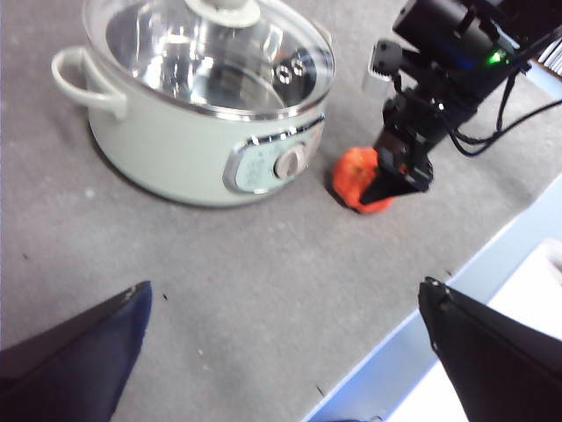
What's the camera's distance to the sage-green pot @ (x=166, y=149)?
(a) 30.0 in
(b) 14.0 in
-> (b)
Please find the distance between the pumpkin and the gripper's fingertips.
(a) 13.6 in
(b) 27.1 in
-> (a)
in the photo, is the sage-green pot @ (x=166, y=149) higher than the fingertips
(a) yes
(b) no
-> (a)
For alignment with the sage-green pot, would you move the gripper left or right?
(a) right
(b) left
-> (b)
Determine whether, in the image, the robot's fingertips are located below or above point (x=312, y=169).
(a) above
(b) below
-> (b)
